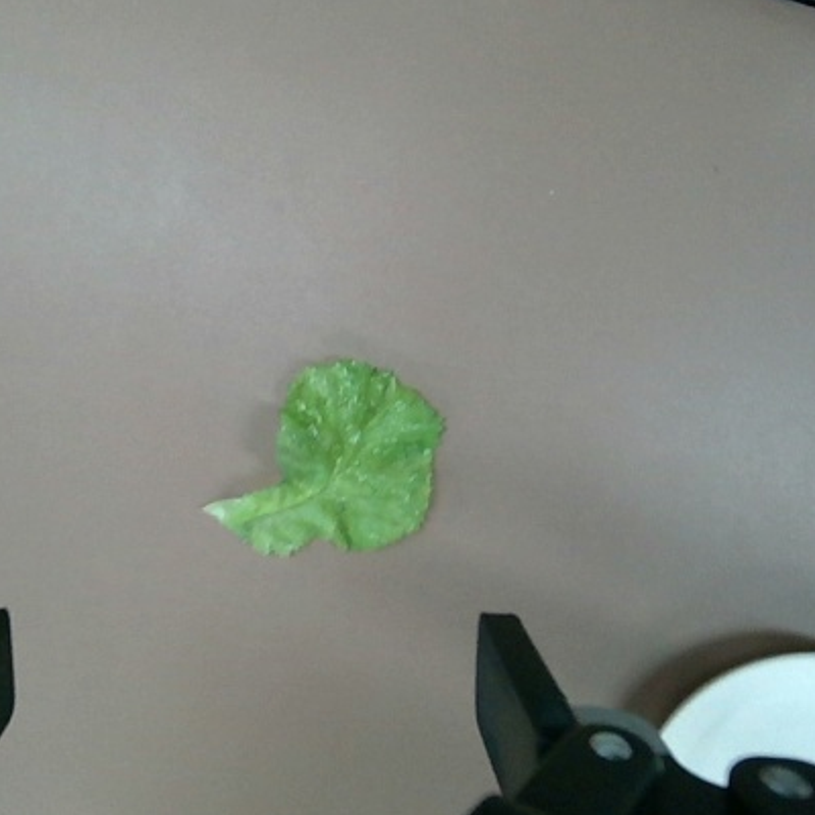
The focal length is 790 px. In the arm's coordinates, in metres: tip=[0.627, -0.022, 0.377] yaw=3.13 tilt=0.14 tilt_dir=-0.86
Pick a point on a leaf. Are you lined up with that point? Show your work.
Leaf: pixel (357, 432)
Spot straight below the gripper: (329, 457)
Gap right in the image: about 0.019 m
Gap up in the image: about 0.017 m
Image right, in the arm's axes = (cos(yaw), sin(yaw)) = (cos(3.13), sin(3.13)) = (-1.000, 0.012)
Image up, in the arm's axes = (-sin(yaw), cos(yaw)) = (-0.012, -1.000)
Move = gap right * image right + gap up * image up = 0.019 * (-1.000, 0.012) + 0.017 * (-0.012, -1.000) = (-0.019, -0.017) m
Target = tip + move = (0.627, -0.022) + (-0.019, -0.017) = (0.608, -0.039) m
Length of the move = sqrt((-0.019)^2 + (-0.017)^2) = 0.025 m
Lined up (within 0.02 m)? 0.025 >= 0.02, so no
